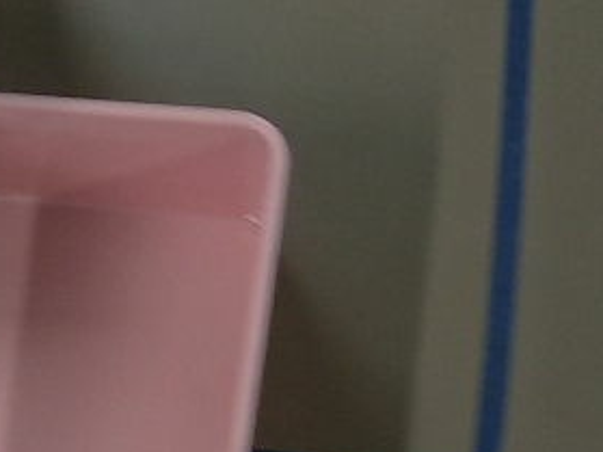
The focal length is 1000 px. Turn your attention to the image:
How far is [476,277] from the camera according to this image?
391 mm

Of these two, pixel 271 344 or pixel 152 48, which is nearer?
pixel 271 344

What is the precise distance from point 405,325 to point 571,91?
111 millimetres

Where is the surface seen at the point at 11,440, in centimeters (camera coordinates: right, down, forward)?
(-11.4, 8.5, 38.1)

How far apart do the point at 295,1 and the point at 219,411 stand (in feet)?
0.557

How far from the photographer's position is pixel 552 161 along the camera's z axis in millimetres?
400

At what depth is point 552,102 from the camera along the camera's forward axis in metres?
0.405

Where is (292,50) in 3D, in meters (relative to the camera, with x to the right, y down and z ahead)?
(-0.004, -0.071, 0.413)

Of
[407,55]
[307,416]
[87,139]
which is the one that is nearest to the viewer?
[87,139]

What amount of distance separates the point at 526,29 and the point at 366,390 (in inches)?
6.11

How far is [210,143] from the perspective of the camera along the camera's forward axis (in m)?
0.319

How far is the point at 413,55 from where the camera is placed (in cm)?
41.1

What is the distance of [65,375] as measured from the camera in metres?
0.385

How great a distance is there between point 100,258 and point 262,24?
0.383 feet

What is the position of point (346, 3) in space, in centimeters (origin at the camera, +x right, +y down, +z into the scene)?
(1.8, -9.0, 41.6)

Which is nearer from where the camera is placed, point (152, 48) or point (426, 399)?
point (426, 399)

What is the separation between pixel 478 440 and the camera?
379 millimetres

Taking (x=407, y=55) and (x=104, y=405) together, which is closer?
(x=104, y=405)

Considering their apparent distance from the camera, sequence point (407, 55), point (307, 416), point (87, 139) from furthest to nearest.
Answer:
point (407, 55), point (307, 416), point (87, 139)

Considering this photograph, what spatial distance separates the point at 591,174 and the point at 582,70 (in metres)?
0.041

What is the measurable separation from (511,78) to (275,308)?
12.8 cm

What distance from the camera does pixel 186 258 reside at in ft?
1.291

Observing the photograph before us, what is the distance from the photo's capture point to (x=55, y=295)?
1.287 feet
